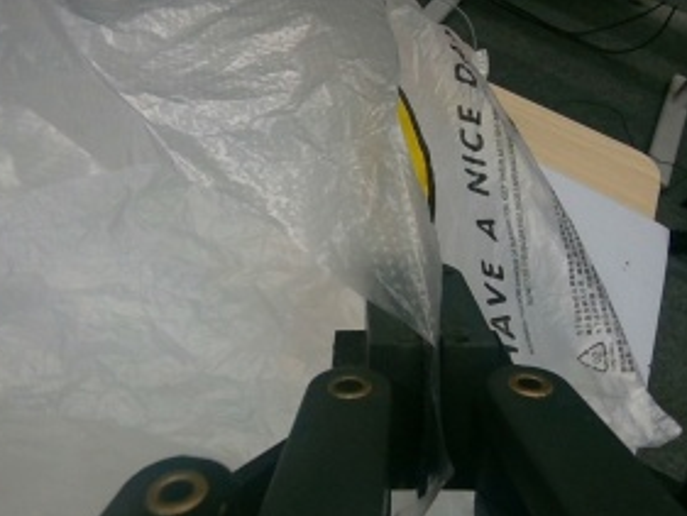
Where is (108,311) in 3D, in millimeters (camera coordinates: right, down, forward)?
(-106, 24, 244)

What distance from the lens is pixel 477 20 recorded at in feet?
5.378

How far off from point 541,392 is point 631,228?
36.9 cm

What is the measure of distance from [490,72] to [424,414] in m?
1.596

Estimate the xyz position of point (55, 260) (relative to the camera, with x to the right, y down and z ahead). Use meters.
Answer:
(-0.132, 0.001, 0.247)

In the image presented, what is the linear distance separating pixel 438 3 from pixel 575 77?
465 millimetres

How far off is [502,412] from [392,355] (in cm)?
2.0

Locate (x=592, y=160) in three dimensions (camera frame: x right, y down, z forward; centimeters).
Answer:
(21.4, -8.4, 44.8)

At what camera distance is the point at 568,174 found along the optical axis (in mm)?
434

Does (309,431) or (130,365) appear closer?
(309,431)

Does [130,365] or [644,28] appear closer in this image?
[130,365]

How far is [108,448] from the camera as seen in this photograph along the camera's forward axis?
0.232 metres

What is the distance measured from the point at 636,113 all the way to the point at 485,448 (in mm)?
1723

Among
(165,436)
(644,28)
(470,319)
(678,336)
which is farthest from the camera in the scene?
(644,28)

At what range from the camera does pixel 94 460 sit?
23.1 centimetres

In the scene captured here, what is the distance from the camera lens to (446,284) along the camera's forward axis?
9.7 centimetres

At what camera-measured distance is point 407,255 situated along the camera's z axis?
94mm

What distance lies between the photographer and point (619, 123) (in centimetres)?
148.2

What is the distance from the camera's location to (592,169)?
442mm

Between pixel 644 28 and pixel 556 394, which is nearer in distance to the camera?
pixel 556 394

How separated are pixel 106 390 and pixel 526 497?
0.224 m

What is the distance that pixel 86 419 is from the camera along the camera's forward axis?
237 mm

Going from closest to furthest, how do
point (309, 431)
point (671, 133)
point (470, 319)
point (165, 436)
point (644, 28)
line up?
1. point (309, 431)
2. point (470, 319)
3. point (165, 436)
4. point (671, 133)
5. point (644, 28)
